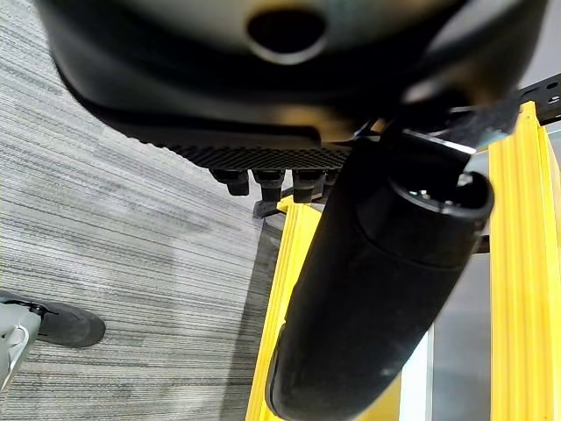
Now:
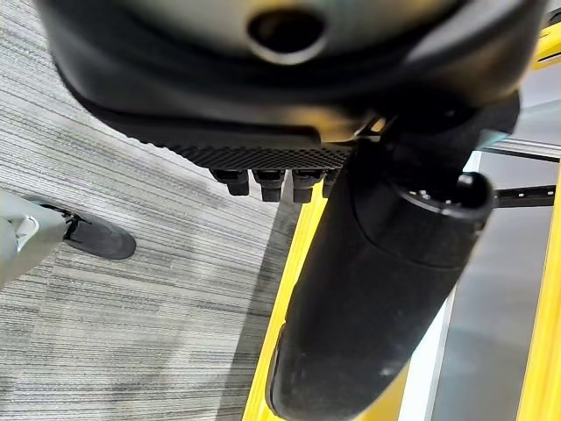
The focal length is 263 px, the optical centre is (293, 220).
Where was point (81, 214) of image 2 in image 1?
[48, 305]
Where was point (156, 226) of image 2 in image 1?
[126, 305]
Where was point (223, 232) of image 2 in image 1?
[197, 301]
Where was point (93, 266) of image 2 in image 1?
[59, 356]
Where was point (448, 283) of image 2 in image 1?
on the gripper
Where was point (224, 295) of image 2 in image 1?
[201, 367]
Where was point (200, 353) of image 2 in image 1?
out of view
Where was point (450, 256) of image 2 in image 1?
on the gripper
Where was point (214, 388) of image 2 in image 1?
out of view
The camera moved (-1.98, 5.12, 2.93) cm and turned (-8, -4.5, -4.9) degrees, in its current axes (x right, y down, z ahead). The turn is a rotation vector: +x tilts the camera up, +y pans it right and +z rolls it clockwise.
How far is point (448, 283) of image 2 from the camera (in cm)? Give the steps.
In image 1: it moves with the camera, so can't triangulate
Depth ≈ 6.3 cm
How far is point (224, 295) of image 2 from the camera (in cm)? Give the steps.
In image 1: (201, 367)
Lens distortion: small
With the camera's turn undone = (201, 367) rotated by (8, 4.5, 4.9) degrees = (219, 313)
Shift in y = 313 − 295 = 18 px
Pixels from centre = 313 − 220 = 93 px
Depth = (focal length × move down − pixels from centre × move ahead) / shift = (263 × 5.12 − 93 × 2.93) / 18 = (1346.56 − 272.49) / 18 = 1074.07 / 18 = 59.7 cm
